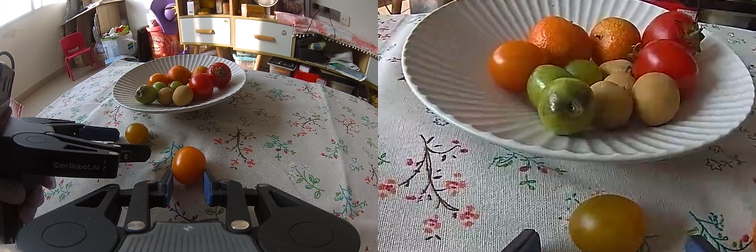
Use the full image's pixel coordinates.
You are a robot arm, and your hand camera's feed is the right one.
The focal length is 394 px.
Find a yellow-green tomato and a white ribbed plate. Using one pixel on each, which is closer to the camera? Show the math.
Yellow-green tomato: pixel (607, 227), depth ≈ 15.4 cm
White ribbed plate: pixel (456, 85), depth ≈ 19.3 cm
Compare the depths: 15.4 < 19.3
Answer: yellow-green tomato
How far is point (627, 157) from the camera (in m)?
0.152
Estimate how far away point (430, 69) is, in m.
0.189
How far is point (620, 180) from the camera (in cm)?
20.0
